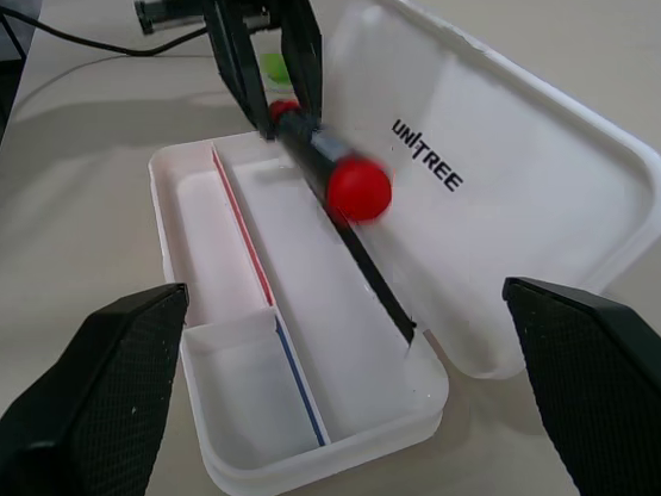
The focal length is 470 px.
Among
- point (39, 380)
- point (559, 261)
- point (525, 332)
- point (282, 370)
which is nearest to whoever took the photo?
point (39, 380)

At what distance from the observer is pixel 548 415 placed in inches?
3.36

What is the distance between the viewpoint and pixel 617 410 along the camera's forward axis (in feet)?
0.22

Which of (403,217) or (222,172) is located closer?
(403,217)

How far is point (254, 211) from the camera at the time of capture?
0.797 ft

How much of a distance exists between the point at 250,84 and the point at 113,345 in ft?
0.55

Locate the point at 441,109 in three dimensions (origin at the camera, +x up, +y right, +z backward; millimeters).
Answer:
(55, 44, -191)

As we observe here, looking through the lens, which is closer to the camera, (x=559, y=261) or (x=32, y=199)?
(x=559, y=261)

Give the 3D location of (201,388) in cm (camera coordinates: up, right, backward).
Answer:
(-4.9, -4.5, -16.2)

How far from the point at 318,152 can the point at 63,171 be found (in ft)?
0.56

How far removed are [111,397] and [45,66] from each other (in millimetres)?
432

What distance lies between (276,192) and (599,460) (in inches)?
8.13

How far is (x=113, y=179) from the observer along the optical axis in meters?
0.27

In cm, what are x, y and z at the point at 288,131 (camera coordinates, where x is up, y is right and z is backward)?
(5.3, -1.9, -21.8)

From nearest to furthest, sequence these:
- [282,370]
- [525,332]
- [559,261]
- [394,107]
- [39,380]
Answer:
1. [39,380]
2. [525,332]
3. [559,261]
4. [282,370]
5. [394,107]

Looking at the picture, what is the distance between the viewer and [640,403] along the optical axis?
0.210 feet

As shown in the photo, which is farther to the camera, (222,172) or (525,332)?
(222,172)

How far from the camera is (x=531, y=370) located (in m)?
0.09

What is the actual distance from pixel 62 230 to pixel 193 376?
13.1 cm

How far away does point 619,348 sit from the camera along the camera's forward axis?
6.9 centimetres

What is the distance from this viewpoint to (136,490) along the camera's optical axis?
0.07m

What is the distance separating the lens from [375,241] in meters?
0.21

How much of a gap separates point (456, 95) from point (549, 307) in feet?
0.39
